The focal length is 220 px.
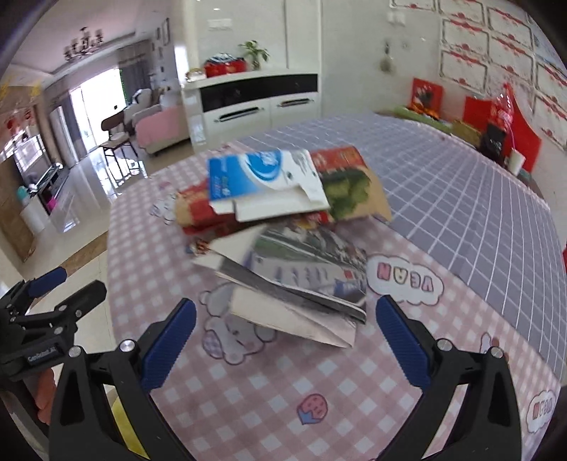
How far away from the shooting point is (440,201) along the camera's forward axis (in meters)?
0.292

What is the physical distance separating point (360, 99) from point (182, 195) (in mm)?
1368

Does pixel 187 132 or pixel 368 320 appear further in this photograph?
pixel 187 132

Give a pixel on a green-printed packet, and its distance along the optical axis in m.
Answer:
(347, 188), 0.227 m

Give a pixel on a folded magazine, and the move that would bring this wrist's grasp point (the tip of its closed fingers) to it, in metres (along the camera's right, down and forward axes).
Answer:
(301,284), offset (0.011, -0.003, 0.028)

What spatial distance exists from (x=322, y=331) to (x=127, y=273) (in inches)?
9.15

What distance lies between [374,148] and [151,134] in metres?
2.680

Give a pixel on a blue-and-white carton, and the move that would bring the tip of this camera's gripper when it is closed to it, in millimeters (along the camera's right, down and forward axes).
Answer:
(262, 181), offset (-25, -96, 96)

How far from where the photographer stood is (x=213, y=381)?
139 mm

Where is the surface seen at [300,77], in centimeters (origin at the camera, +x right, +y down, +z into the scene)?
(10.1, -106.5, 116.5)

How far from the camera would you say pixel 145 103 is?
349.9cm

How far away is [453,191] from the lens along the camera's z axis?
317 millimetres

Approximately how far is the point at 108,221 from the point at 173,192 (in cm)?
175.1

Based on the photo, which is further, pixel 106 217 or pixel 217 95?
pixel 106 217

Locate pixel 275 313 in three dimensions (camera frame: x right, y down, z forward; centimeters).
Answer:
(-0.7, 5.1, 14.1)

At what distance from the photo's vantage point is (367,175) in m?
0.229

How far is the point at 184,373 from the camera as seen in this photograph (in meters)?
0.142

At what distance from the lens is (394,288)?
0.192 meters

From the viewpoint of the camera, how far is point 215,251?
156mm

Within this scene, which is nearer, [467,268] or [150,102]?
[467,268]
